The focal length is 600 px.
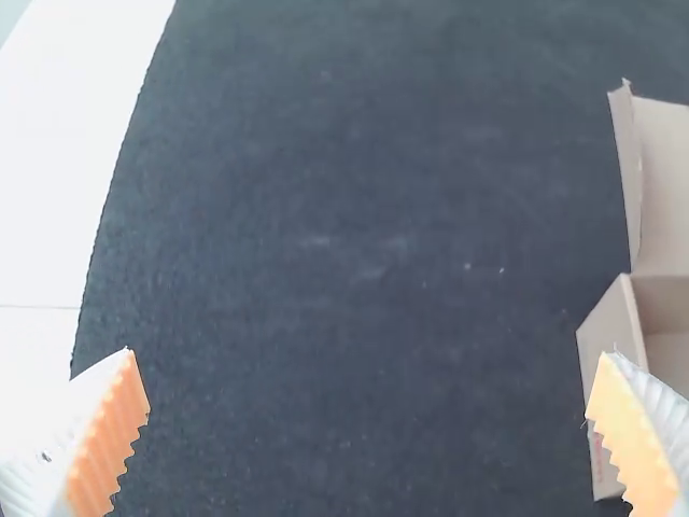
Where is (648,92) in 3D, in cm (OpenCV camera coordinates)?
(30.3, -19.4, 55.7)

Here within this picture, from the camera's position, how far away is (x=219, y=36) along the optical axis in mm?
559

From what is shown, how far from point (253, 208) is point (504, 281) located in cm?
19.7

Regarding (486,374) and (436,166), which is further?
(436,166)

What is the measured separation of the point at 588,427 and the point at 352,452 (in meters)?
0.162

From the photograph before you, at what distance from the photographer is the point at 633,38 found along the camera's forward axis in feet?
2.005

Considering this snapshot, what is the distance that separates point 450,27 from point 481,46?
0.141 feet

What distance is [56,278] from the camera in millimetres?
415

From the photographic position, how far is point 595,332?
0.373 m

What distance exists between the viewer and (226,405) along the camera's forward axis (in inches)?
14.60

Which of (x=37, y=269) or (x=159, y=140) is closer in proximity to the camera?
(x=37, y=269)

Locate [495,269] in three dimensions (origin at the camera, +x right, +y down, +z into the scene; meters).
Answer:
(0.092, 0.000, 0.432)

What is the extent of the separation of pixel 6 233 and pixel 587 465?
50.6cm

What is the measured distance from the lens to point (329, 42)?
1.823 feet

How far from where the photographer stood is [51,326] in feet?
1.294

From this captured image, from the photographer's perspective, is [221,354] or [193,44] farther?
[193,44]

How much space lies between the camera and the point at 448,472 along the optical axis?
35.7 cm
